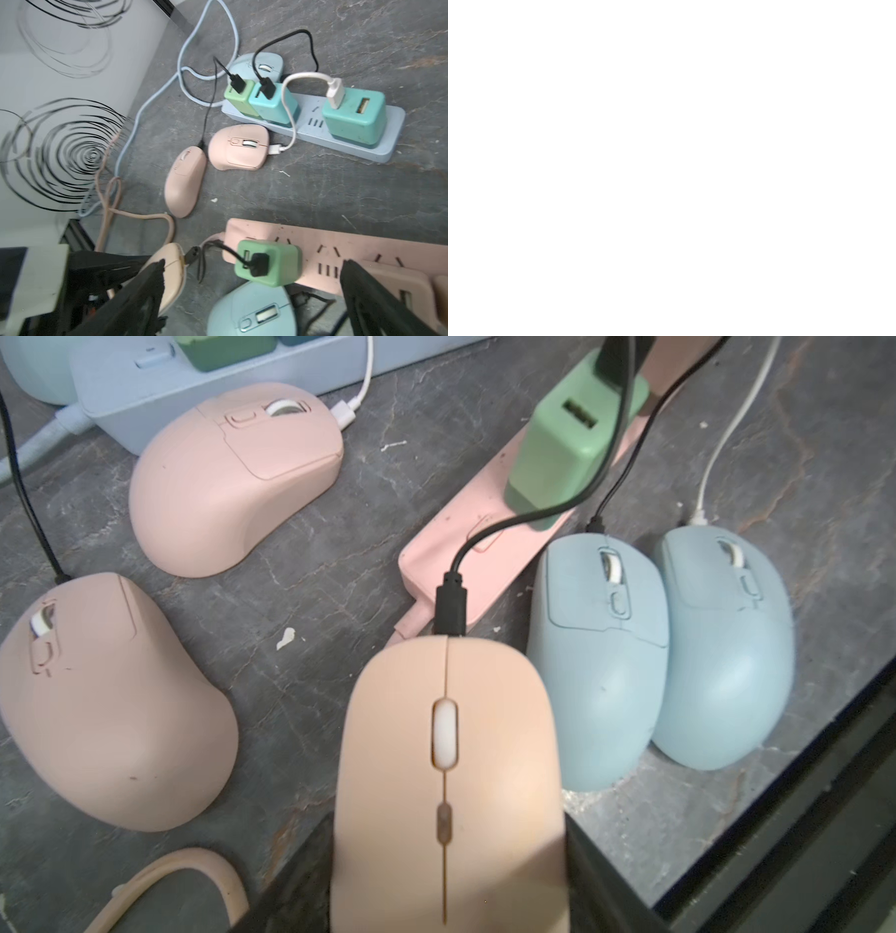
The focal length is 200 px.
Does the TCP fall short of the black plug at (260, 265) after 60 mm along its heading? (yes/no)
No.
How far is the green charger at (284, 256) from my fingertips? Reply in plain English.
The separation between the fingertips and the green charger at (284, 256) measures 59 mm.
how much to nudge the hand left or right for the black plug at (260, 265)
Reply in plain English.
Compared with the fingertips, the black plug at (260, 265) sits off to the side by 4 mm to the right.
